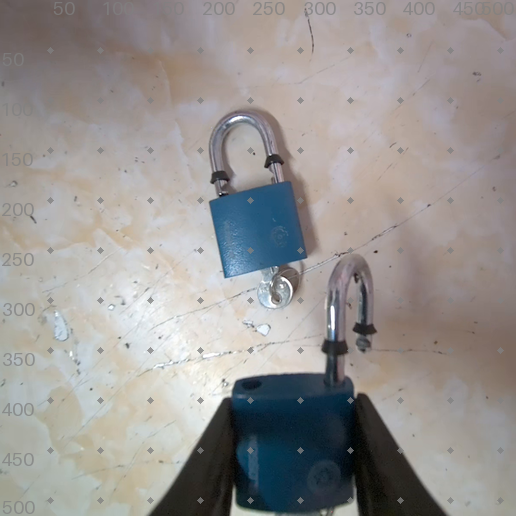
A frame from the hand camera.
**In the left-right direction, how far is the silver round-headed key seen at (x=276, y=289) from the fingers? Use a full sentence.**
The lateral move that lines the hand up with the silver round-headed key seen at (x=276, y=289) is 0.5 centimetres left.

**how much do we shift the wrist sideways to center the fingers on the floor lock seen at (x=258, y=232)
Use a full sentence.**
The left/right displacement of the floor lock seen at (x=258, y=232) relative to the tool tip is 1.4 centimetres left.

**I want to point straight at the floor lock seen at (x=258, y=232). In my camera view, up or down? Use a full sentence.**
Judging by the wrist camera, the tool tip reaches alignment with the floor lock seen at (x=258, y=232) by moving up.

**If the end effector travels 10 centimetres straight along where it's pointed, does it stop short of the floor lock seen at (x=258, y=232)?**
no

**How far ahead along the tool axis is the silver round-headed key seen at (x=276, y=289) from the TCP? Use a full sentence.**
The axial distance from the jaws to the silver round-headed key seen at (x=276, y=289) is 6.5 centimetres.

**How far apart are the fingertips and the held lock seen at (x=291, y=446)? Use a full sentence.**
Measured from the fingertips, the held lock seen at (x=291, y=446) is 1.2 centimetres away.

